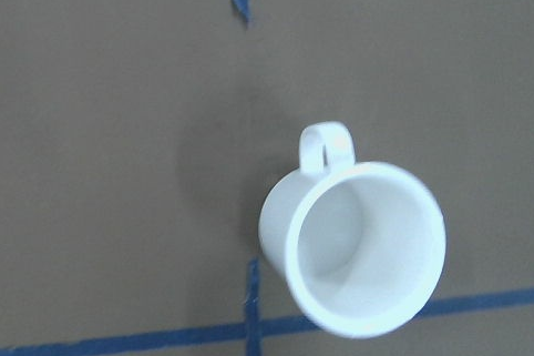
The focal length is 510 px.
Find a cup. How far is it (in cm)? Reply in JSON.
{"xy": [351, 232], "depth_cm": 30.6}
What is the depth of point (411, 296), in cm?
26.2
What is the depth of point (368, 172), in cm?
26.0
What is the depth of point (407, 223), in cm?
27.6
